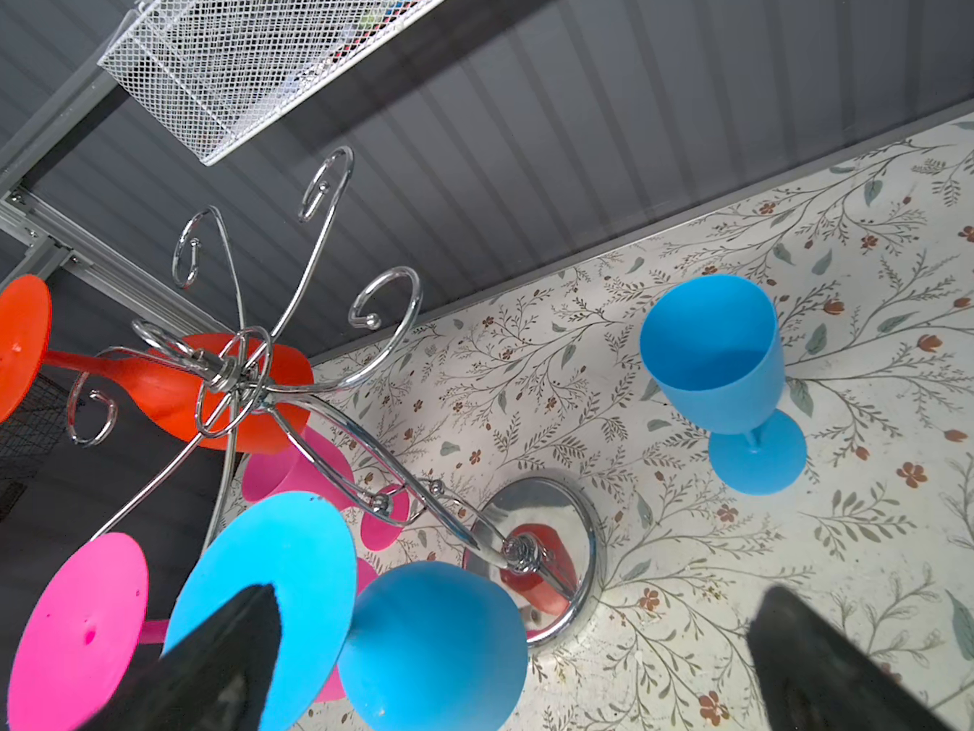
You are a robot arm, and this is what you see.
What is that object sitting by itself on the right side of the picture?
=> It is a blue plastic goblet standing upright.
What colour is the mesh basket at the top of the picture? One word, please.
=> White
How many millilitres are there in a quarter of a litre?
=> 250 millilitres
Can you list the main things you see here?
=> Plastic goblets, metal glass holder, mesh basket, floral-patterned surface
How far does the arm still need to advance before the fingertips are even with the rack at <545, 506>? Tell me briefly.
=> About 28.5cm along the axis.
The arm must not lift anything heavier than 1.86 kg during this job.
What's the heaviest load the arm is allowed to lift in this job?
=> 1.86 kg
